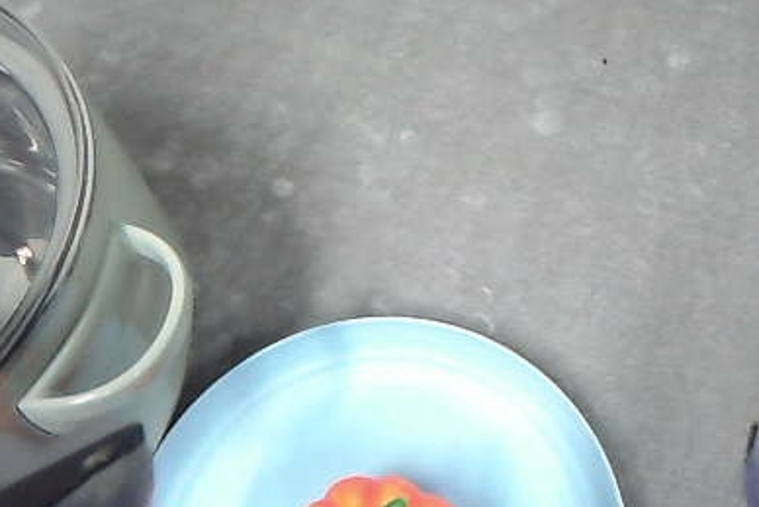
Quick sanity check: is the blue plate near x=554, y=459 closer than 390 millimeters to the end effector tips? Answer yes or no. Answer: Yes.
